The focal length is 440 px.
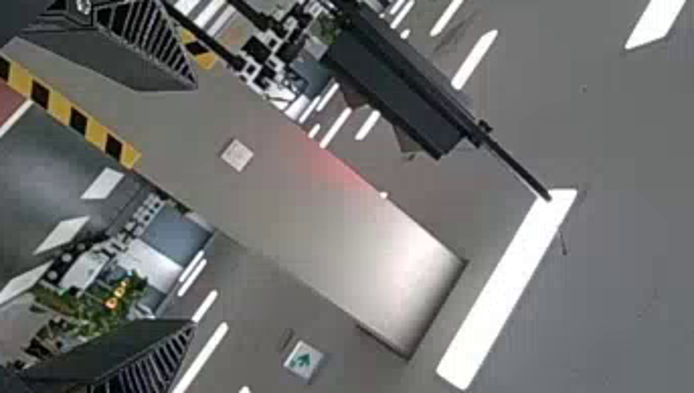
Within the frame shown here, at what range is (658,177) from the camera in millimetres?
1995

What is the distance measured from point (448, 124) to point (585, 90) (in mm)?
1536

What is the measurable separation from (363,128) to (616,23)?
3.705 metres

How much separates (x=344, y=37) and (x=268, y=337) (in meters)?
3.522

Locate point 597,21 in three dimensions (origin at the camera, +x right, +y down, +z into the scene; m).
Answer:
(1.887, -1.319, 3.266)

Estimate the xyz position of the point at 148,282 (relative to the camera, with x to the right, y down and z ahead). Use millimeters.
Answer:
(-3315, 1442, 7319)

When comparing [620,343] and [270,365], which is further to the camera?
[270,365]

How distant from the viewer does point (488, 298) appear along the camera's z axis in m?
2.324

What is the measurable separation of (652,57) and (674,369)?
1.902m

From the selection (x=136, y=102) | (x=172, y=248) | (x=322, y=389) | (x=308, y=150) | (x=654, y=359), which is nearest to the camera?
(x=654, y=359)

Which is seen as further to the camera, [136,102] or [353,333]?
[353,333]

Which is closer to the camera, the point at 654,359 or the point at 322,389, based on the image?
the point at 654,359

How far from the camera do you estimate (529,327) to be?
2.054 meters

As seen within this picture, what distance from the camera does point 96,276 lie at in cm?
690.2

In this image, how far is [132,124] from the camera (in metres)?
2.076

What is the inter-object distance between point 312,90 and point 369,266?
635.8 cm

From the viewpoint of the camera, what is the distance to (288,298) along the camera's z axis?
4687 millimetres

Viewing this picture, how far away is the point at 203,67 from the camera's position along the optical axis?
2.200 metres

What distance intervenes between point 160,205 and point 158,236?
51.2cm

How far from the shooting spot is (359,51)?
1.803m

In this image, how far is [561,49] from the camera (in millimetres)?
3452

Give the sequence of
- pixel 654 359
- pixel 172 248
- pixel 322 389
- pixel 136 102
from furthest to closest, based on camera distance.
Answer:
pixel 172 248 > pixel 322 389 > pixel 136 102 > pixel 654 359

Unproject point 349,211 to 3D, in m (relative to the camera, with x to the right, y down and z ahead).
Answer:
(0.012, 0.086, 2.462)
